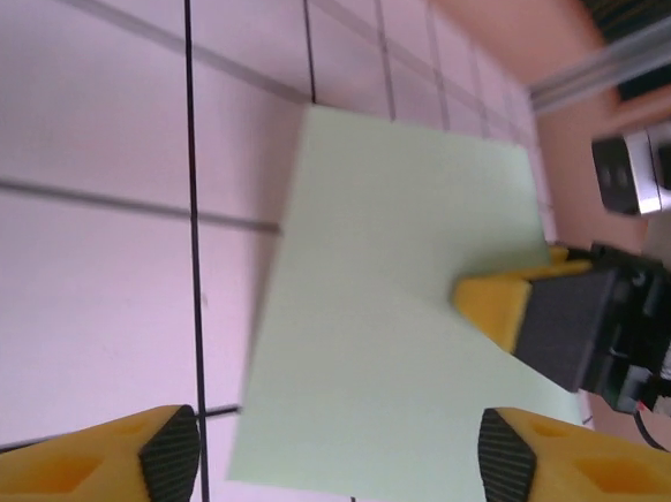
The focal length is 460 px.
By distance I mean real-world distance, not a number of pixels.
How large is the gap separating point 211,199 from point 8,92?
9.8cm

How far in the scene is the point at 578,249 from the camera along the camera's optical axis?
243mm

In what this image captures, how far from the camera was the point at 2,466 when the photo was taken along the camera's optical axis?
0.065 m

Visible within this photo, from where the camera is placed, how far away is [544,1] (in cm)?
57.2

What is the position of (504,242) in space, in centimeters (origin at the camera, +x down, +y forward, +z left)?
(-0.4, 23.6, -8.7)

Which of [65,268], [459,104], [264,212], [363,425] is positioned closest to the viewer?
[65,268]

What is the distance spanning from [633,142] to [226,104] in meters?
0.215

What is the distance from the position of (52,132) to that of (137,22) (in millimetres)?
84

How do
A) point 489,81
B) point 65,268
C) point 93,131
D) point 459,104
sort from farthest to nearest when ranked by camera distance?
point 489,81, point 459,104, point 93,131, point 65,268

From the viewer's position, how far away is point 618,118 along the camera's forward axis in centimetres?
70.0

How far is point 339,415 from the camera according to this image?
9.16 inches

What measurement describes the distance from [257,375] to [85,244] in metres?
0.106

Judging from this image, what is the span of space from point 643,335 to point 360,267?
0.435ft

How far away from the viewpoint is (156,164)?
22.8cm

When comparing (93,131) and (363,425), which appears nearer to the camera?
(93,131)

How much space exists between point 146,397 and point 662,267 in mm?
237

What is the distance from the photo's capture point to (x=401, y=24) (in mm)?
459

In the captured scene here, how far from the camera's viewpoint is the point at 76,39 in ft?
0.698

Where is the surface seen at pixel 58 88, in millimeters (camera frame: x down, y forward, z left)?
(-73, 202, 124)

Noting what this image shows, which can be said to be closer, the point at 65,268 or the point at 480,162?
the point at 65,268

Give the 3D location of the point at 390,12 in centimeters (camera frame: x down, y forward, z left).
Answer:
(-23.2, 44.6, -5.3)

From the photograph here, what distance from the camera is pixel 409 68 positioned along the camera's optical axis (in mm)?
451

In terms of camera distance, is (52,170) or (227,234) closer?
(52,170)
